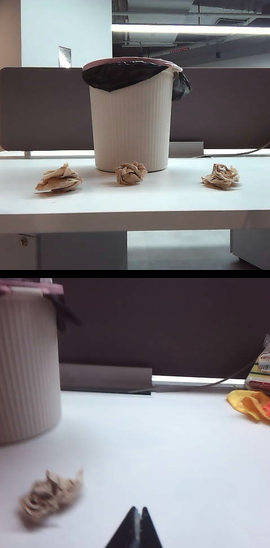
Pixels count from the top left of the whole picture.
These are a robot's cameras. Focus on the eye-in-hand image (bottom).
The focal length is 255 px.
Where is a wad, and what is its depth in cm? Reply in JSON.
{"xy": [50, 494], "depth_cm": 32.3}
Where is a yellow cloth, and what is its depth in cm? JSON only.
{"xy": [253, 404], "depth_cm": 60.7}
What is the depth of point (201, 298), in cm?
73.4
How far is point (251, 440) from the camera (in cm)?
50.7
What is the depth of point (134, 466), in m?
0.415
